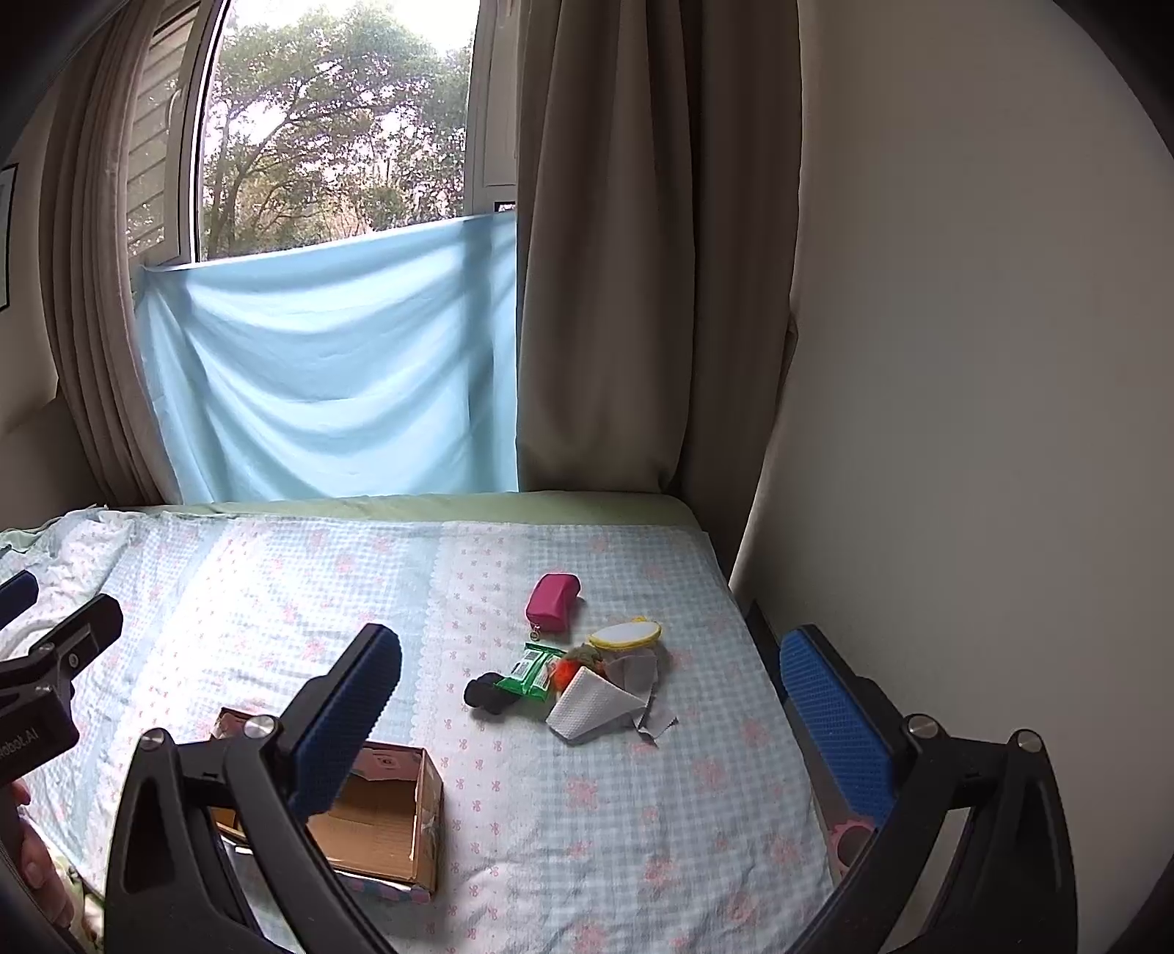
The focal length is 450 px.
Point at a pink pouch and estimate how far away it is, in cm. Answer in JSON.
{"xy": [548, 610], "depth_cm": 69.9}
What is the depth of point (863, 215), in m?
0.53
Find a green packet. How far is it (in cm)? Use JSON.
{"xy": [532, 674], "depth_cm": 60.6}
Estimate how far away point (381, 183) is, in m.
0.82
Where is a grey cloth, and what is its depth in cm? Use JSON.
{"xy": [650, 286], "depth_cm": 77.3}
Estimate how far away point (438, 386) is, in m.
1.11
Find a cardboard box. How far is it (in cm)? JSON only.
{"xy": [376, 836], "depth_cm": 40.2}
